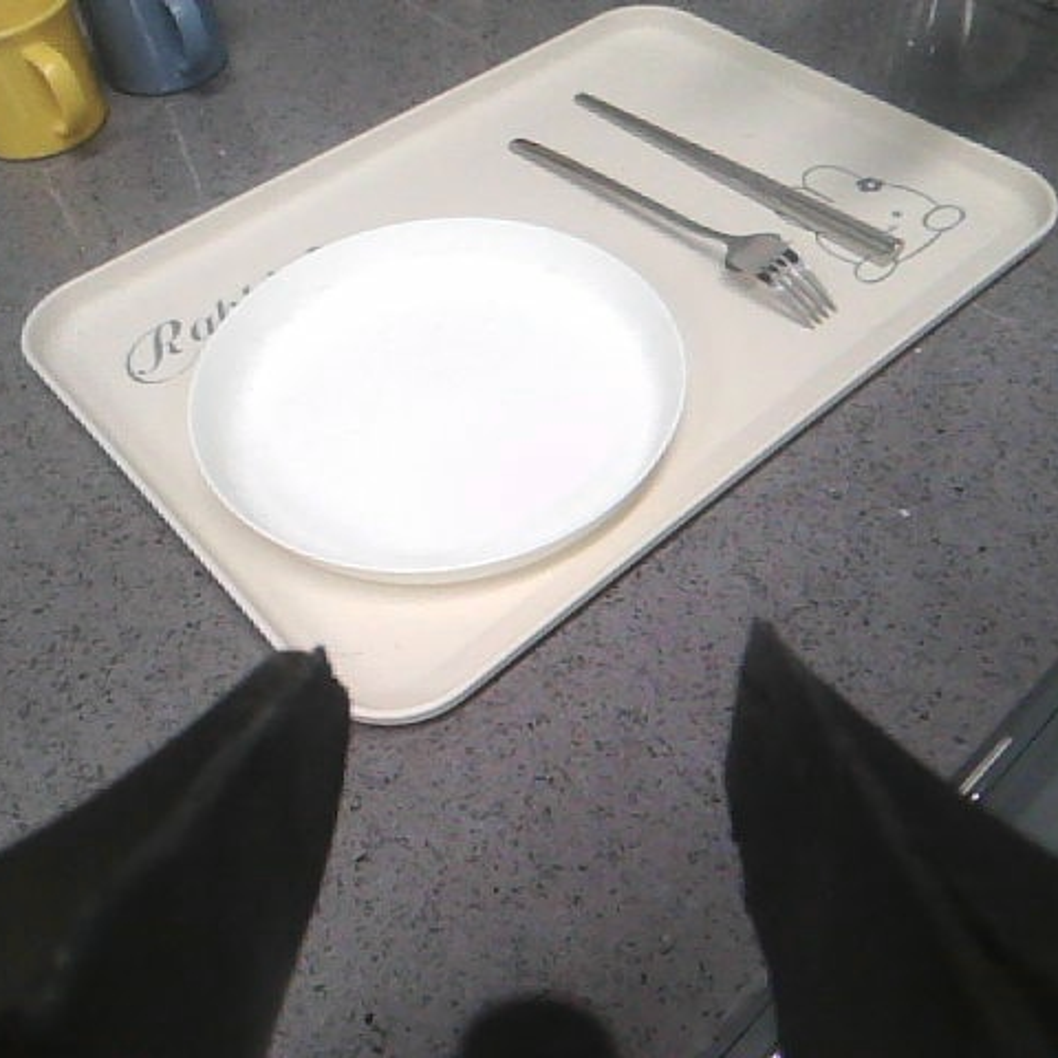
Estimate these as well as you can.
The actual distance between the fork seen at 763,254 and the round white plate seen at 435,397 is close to 5.9 in.
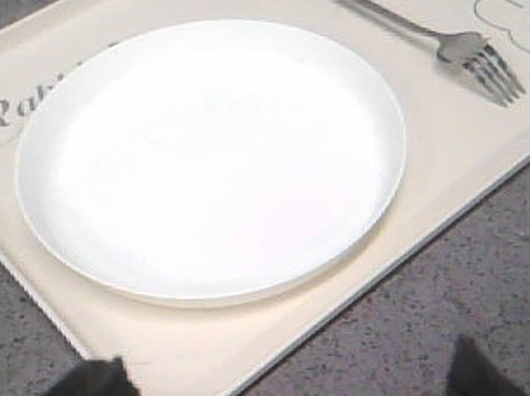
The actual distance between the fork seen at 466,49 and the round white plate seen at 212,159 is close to 5.8 in.
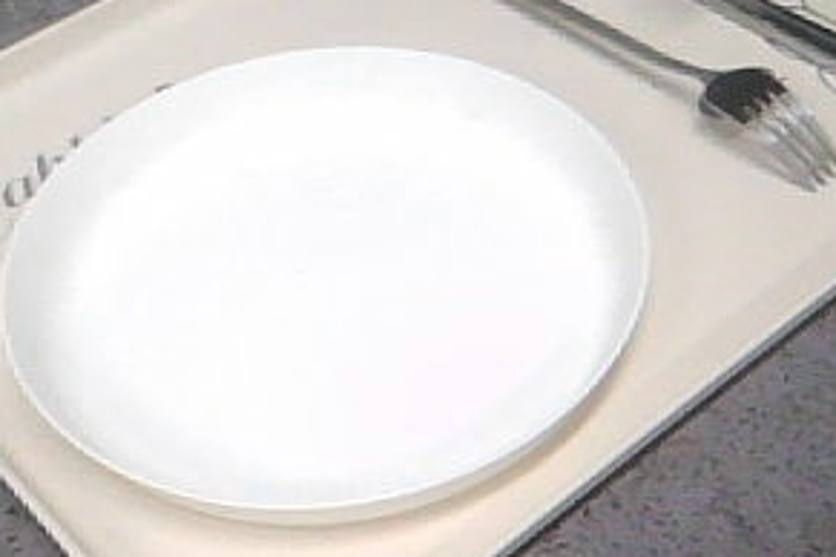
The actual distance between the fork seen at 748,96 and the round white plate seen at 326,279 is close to 5.7 in.
